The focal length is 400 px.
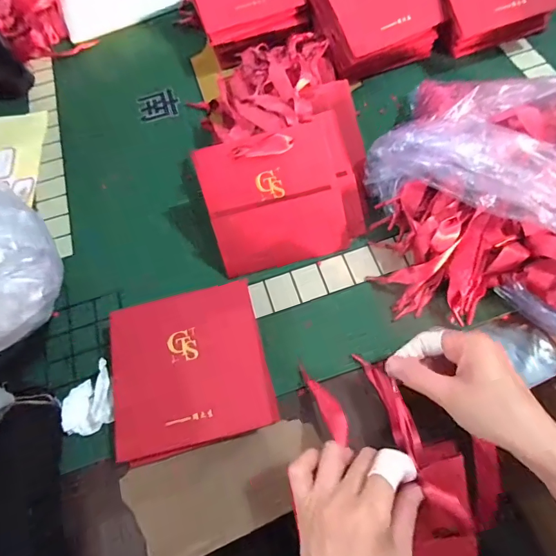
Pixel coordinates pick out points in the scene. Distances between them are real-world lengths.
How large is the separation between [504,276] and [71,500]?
1.638ft

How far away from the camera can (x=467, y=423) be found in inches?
11.86

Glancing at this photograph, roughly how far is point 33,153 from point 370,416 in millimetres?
536

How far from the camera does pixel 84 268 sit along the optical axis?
0.490 metres

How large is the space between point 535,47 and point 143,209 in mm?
585

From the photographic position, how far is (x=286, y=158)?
416mm

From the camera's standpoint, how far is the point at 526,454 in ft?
0.916

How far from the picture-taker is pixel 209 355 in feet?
1.264

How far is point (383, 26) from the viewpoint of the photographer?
50.7cm

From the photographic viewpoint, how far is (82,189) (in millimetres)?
518

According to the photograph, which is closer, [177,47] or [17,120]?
[17,120]

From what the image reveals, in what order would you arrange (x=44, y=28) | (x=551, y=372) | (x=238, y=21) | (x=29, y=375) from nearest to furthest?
(x=551, y=372), (x=29, y=375), (x=238, y=21), (x=44, y=28)

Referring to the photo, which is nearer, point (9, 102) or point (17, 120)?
point (17, 120)

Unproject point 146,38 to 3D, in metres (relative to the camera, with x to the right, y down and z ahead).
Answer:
(-0.209, -0.383, 0.639)

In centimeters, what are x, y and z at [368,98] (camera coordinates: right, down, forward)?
(12.6, -25.0, 54.5)

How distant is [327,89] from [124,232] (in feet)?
1.022

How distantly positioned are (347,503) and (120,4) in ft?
2.770

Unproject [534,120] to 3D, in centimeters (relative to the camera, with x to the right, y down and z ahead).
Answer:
(24.1, -14.7, 36.0)

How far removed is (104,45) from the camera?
620 mm

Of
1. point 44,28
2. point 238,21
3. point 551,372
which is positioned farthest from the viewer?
point 44,28

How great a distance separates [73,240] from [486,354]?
460 millimetres

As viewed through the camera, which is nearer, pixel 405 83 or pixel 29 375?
pixel 29 375

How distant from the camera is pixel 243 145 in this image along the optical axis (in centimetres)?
40.7
